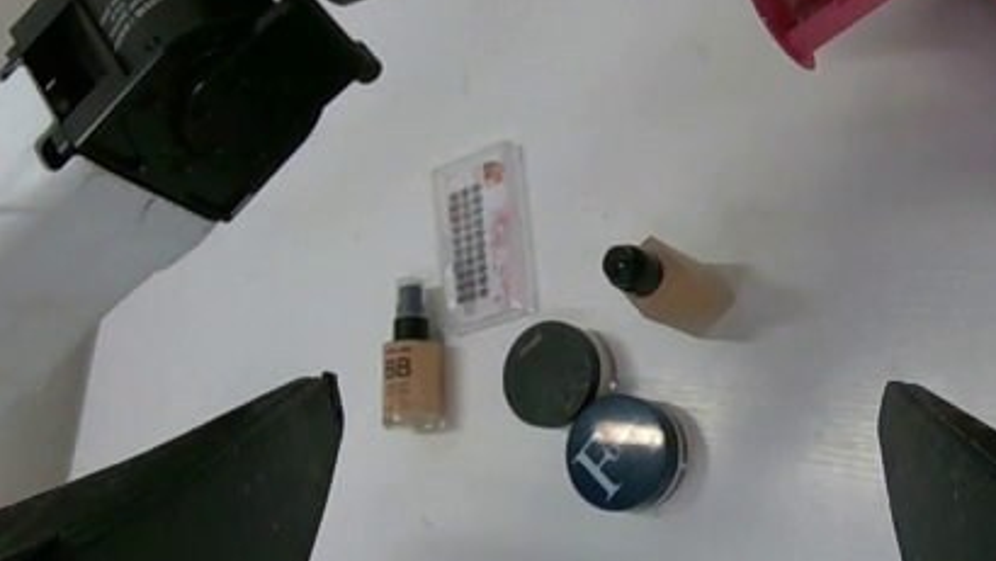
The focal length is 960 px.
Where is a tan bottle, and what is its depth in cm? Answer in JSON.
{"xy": [664, 282], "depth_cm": 47.6}
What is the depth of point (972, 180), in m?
0.480
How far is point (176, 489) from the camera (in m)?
0.100
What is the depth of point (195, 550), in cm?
10.5
